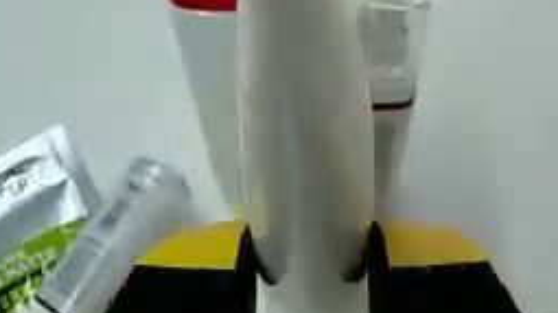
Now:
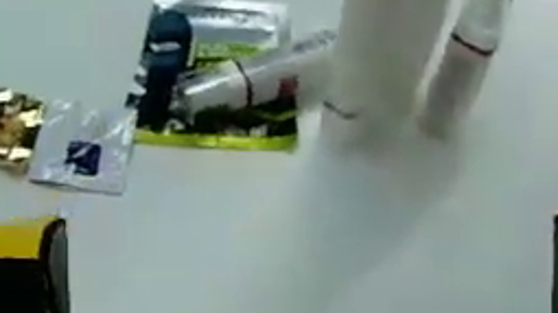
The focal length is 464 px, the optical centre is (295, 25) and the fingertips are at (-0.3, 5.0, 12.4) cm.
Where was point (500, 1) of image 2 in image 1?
[399, 16]
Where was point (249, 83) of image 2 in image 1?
[93, 307]
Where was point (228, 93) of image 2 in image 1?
out of view
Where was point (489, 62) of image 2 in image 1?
[410, 112]
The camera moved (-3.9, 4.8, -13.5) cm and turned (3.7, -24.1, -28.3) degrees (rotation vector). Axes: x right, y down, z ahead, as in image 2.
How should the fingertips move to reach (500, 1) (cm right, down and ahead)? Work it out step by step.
Same point in image 1: (399, 16)
Lens distortion: large, but it mostly cancels out here
Without the rotation = (399, 16) rotated by (-3.7, 24.1, 28.3) degrees = (614, 163)
Shift in y = 163 − 1 = 162 px
Pixels from centre = 163 − 25 = 138 px
Depth = (focal length × move down − pixels from centre × move ahead) ÷ shift = (464 × 4.8 − 138 × (-13.5)) ÷ 162 = (2227.2 − (-1863)) ÷ 162 = 4090.2 ÷ 162 = 25.2 cm
Right of the camera ≈ 11.9 cm
Down from the camera ≈ -1.4 cm
From the fingertips = (right, down, depth) − fingertips = (11.9, -1.4, 25.2) − (-0.3, 5.0, 12.4) = (12.2, -6.4, 12.8) cm
Between the fingers? no
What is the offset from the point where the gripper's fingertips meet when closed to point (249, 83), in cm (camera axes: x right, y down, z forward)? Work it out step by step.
Same point in image 1: (93, 307)
Lens distortion: too large to triangulate
Depth ≈ 29.4 cm
Right of the camera = (x − centre x) × depth ÷ focal length = (249 − 295) × 29.4 ÷ 464 = -2.9 cm
Down from the camera = (y − centre y) × depth ÷ focal length = (83 − 25) × 29.4 ÷ 464 = 3.7 cm
From the fingertips = (right, down, depth) − fingertips = (-2.9, 3.7, 29.4) − (-0.3, 5.0, 12.4) = (-2.6, -1.3, 17.0) cm
Between the fingers? no
